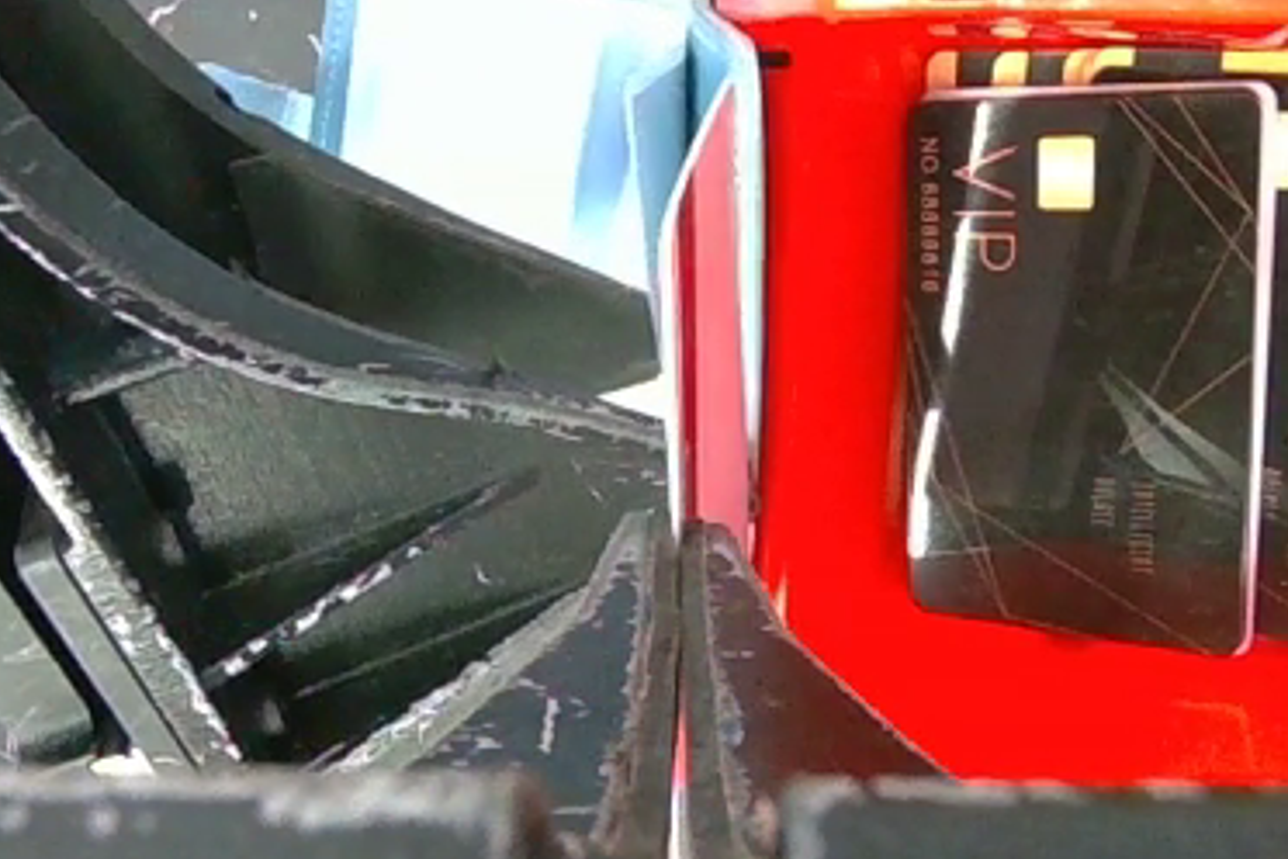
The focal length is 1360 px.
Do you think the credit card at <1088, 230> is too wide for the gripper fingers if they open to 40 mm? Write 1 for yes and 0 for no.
1
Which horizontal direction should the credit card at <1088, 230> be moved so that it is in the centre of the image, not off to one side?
left
